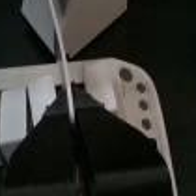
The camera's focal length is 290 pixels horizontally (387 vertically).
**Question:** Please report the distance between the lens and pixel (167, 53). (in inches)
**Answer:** 14.2 in

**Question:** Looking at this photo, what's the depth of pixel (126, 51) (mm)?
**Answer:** 366 mm

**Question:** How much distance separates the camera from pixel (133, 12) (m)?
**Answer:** 0.400 m

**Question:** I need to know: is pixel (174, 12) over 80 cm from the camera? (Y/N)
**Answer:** N

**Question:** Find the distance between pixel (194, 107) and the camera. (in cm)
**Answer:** 32.2 cm

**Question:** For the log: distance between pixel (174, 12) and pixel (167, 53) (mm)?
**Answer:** 61 mm

